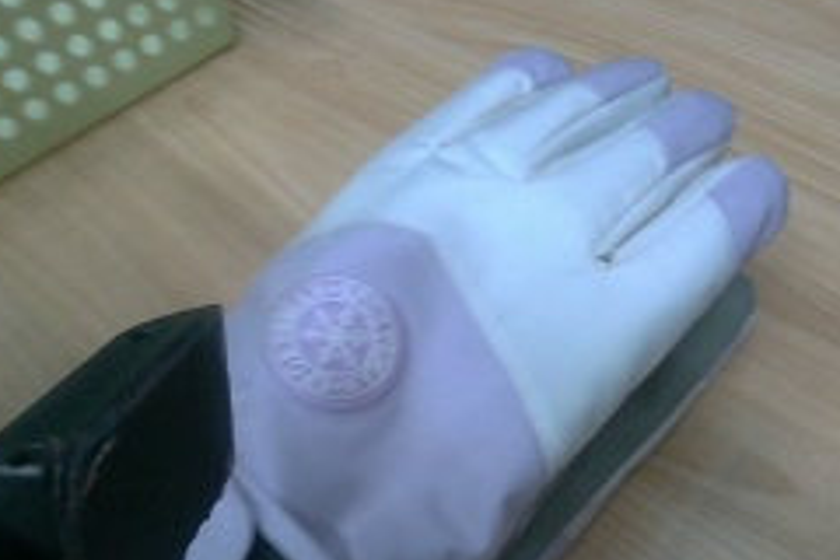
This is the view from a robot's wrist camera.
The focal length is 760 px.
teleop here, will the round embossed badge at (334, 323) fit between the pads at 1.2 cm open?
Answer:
no
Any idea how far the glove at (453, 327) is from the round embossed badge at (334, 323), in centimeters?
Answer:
about 2.5 cm
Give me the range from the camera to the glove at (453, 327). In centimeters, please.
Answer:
about 16.5 cm
